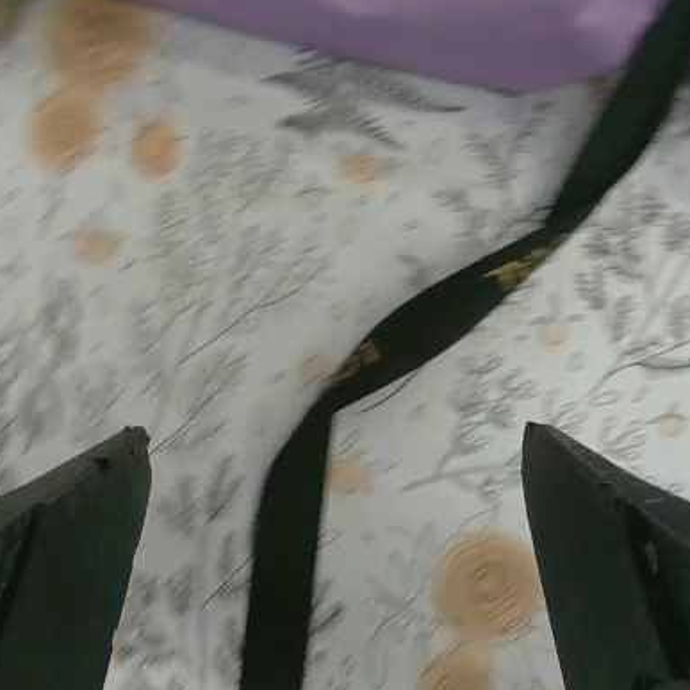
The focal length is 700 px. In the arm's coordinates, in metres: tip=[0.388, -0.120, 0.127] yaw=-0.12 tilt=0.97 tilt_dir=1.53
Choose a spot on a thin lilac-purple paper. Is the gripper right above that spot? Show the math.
Thin lilac-purple paper: pixel (507, 8)
Going straight down, the gripper lands at: (370, 439)
Error right in the image ≈ 0.048 m
Error up in the image ≈ 0.132 m
Image right, in the arm's axes = (cos(yaw), sin(yaw)) = (cos(-0.12), sin(-0.12)) = (0.993, -0.120)
Image up, in the arm's axes = (-sin(yaw), cos(yaw)) = (0.120, 0.993)
Move = error right × image right + error up × image up = 0.048 × (0.993, -0.120) + 0.132 × (0.120, 0.993) = (0.064, 0.125) m
Target = tip + move = (0.388, -0.120) + (0.064, 0.125) = (0.452, 0.005) m
Distance to move = √(0.064² + 0.125²) = 0.140 m
Lined up (within 0.02 m)? 0.140 ≥ 0.02, so no
